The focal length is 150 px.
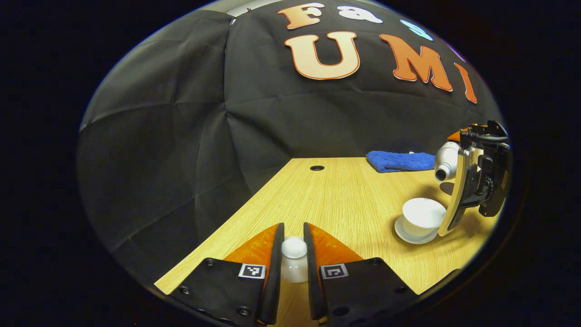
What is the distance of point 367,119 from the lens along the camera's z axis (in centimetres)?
51.7

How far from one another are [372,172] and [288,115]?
428mm

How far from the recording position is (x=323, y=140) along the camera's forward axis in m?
0.623

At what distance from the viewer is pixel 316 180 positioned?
0.469 m

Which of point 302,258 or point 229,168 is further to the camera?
point 229,168

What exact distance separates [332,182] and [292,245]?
0.359m

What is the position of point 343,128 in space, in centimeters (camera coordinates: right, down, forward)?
(22.3, -18.7, 57.3)

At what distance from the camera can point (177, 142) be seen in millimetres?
362

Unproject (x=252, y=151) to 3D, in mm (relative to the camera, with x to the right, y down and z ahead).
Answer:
(-184, -87, 666)

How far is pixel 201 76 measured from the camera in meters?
0.381

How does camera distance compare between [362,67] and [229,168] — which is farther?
[229,168]

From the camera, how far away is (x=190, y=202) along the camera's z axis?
1.361ft

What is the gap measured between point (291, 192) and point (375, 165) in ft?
1.085

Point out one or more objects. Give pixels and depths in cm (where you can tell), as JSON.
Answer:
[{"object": "open white teacup", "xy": [423, 213]}, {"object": "wooden table", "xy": [336, 199], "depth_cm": 34.3}, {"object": "white teacup lid", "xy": [293, 248], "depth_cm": 10.0}, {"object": "folded blue cloth", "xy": [400, 161], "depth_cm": 43.6}, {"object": "bottle", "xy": [447, 158]}]

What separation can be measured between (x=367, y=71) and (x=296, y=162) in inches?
22.32

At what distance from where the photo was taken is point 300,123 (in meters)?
0.605

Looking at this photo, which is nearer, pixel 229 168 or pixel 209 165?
pixel 209 165

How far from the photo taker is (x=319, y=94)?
52.7cm
